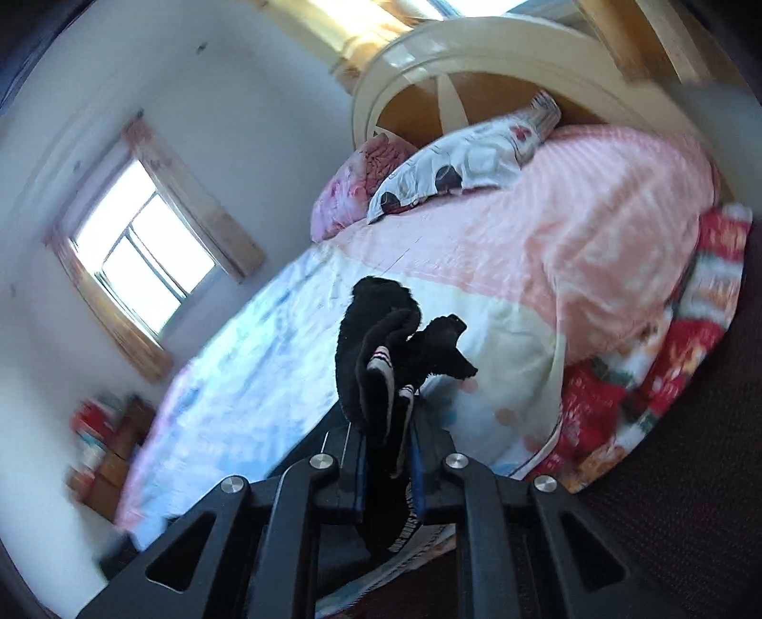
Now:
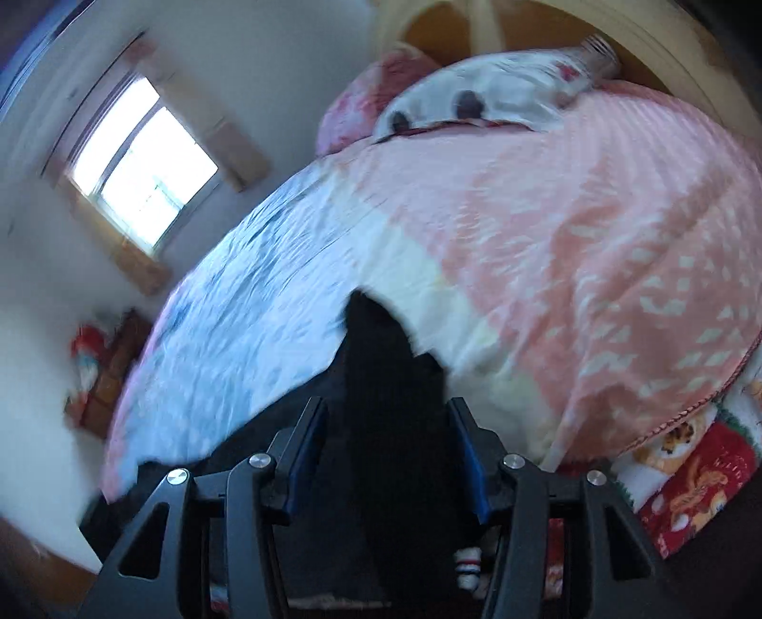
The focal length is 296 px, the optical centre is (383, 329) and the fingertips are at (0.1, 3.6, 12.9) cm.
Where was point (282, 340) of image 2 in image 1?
[326, 377]
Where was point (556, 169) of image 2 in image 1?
[522, 210]
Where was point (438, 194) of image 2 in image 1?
[438, 249]
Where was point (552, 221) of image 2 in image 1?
[523, 238]
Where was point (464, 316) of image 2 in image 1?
[480, 300]
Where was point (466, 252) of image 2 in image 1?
[471, 274]
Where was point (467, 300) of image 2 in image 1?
[479, 294]
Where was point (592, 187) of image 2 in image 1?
[546, 213]
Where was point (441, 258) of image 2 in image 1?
[454, 282]
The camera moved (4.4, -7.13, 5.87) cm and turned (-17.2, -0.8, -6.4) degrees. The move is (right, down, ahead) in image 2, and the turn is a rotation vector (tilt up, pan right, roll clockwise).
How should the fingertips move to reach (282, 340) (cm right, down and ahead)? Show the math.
Same point in image 1: (326, 377)
Lens distortion: small
Corrected for the turn = (326, 377) rotated by (17.2, 0.8, 6.4) degrees = (330, 281)
Shift in y = 281 − 340 = -59 px
Pixels from centre = 281 − 329 = -48 px
Depth = (focal length × move down − pixels from centre × move ahead) ÷ shift = (296 × (-7.13) − (-48) × 5.87) ÷ (-59) = (-2110.48 − (-281.76)) ÷ (-59) = -1828.72 ÷ (-59) = 31.0 cm
Right of the camera ≈ -11.1 cm
Down from the camera ≈ 1.2 cm
Offset = (right, down, depth) − fingertips = (-11.1, 1.2, 31.0) − (0.1, 3.6, 12.9) = (-11.2, -2.4, 18.1) cm
Would closing now pinch that exact spot? no
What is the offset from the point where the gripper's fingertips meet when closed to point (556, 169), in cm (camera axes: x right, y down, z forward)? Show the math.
Same point in image 1: (522, 210)
Lens distortion: too large to triangulate
Depth by eye ≈ 19.6 cm
Right of the camera ≈ 15.0 cm
Down from the camera ≈ -14.0 cm
Offset = (right, down, depth) − fingertips = (15.0, -14.0, 19.6) − (0.1, 3.6, 12.9) = (14.9, -17.6, 6.7) cm
Would closing now pinch that exact spot? no
